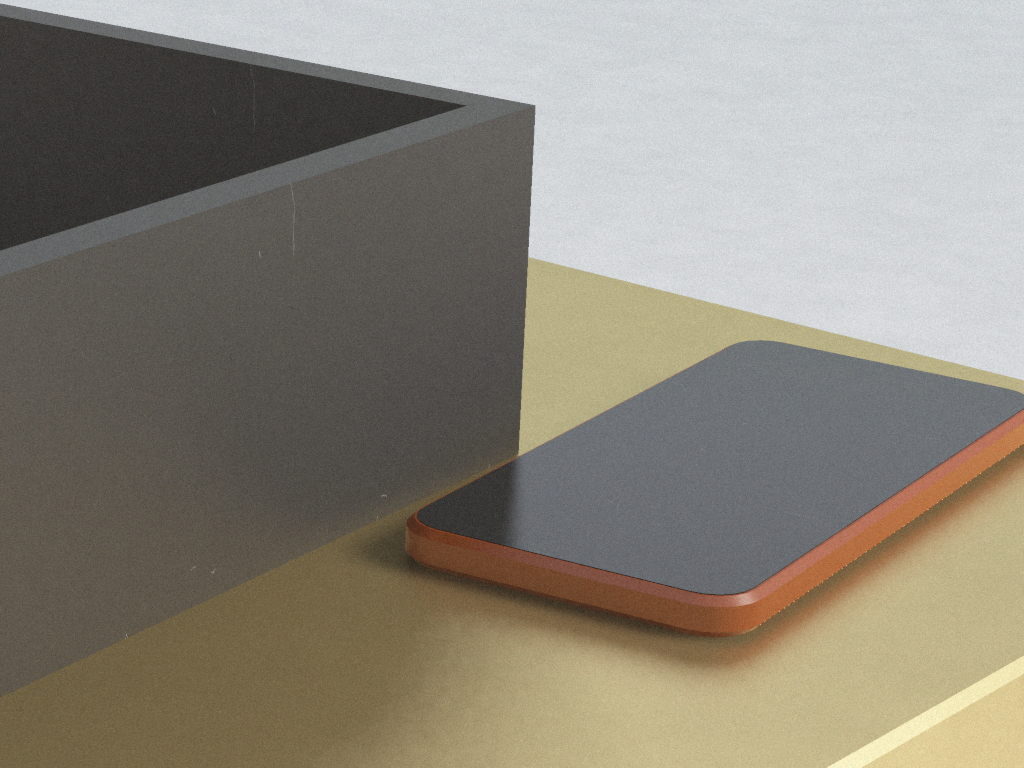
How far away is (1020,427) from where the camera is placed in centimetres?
73.9

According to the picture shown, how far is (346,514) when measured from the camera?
0.674 meters

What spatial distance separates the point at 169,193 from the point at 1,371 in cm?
17.8

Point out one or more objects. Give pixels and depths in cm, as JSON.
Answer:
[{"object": "phone", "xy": [722, 487], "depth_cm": 68.7}]

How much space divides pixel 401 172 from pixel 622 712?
0.411 feet

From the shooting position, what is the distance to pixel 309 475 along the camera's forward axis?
0.660m

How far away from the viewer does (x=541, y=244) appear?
12.221 feet

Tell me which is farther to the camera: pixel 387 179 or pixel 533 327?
pixel 533 327

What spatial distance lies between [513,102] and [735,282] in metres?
2.924

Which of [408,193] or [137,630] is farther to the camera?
[408,193]

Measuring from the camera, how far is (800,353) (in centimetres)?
77.5

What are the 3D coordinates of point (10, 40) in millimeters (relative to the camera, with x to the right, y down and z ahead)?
(-110, -76, 761)

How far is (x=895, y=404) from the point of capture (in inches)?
29.26

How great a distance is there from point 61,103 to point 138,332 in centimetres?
16.6

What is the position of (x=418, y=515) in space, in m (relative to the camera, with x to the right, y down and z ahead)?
(-0.018, 0.025, 0.663)

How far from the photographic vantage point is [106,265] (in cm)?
59.2

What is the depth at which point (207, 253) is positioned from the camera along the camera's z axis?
61.7 centimetres

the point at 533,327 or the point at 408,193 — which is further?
the point at 533,327
